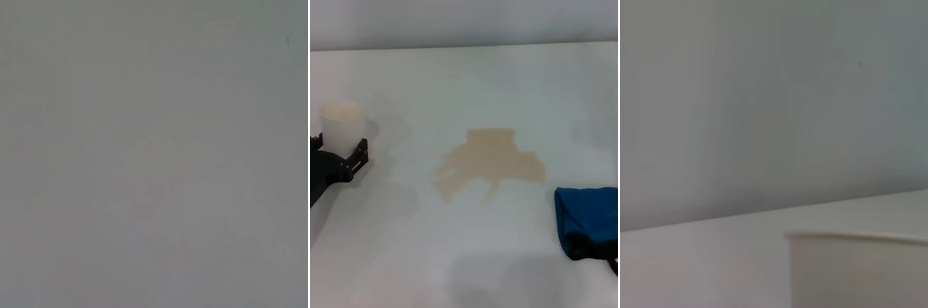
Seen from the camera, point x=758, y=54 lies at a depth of 16 in.
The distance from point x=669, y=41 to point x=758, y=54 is 4 in.
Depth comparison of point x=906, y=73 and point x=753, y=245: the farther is point x=906, y=73.
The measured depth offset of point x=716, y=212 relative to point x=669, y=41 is 3 in.
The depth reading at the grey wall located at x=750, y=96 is 16 in.
